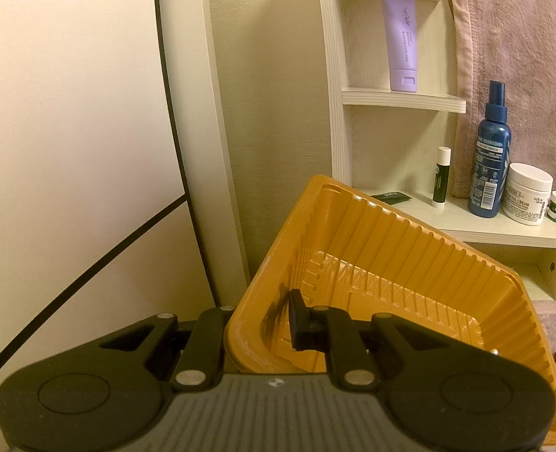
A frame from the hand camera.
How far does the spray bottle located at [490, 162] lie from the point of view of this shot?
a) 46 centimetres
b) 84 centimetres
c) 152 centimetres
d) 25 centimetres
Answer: d) 25 centimetres
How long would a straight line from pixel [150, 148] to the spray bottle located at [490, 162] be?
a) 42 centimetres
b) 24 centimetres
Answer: a) 42 centimetres
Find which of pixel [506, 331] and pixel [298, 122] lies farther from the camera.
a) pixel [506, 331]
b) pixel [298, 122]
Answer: b) pixel [298, 122]
